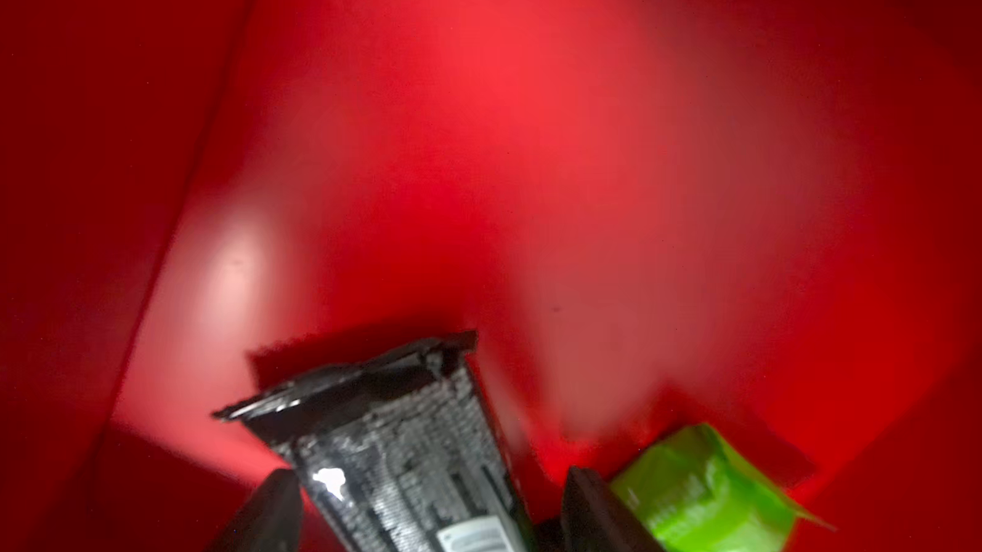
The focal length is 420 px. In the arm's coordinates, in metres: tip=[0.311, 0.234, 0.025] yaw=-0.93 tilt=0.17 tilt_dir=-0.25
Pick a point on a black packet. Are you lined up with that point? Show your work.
Black packet: pixel (393, 432)
Where the gripper would land: (432, 489)
Error right in the picture ~ -0.008 m
Error up in the picture ~ 0.021 m
Picture right, in the arm's axes = (cos(yaw), sin(yaw)) = (cos(-0.93), sin(-0.93)) = (0.598, -0.802)
Picture up, in the arm's axes = (-sin(yaw), cos(yaw)) = (0.802, 0.598)
Move = error right * picture right + error up * picture up = -0.008 * (0.598, -0.802) + 0.021 * (0.802, 0.598) = (0.012, 0.019) m
New position = tip + move = (0.311, 0.234) + (0.012, 0.019) = (0.323, 0.253) m
Distance to move = sqrt(0.012**2 + 0.019**2) = 0.022 m
Lined up (within 0.02 m)? 0.022 >= 0.02, so no
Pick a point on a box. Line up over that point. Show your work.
Box: pixel (489, 81)
Where the gripper would land: (432, 489)
Error right in the picture ~ 0.010 m
Error up in the picture ~ 0.081 m
Picture right, in the arm's axes = (cos(yaw), sin(yaw)) = (cos(-0.93), sin(-0.93)) = (0.598, -0.802)
Picture up, in the arm's axes = (-sin(yaw), cos(yaw)) = (0.802, 0.598)
Move = error right * picture right + error up * picture up = 0.010 * (0.598, -0.802) + 0.081 * (0.802, 0.598) = (0.071, 0.040) m
New position = tip + move = (0.311, 0.234) + (0.071, 0.040) = (0.382, 0.274) m
Distance to move = sqrt(0.071**2 + 0.040**2) = 0.081 m
Lined up before moving (within 0.02 m)? 0.081 >= 0.02, so no
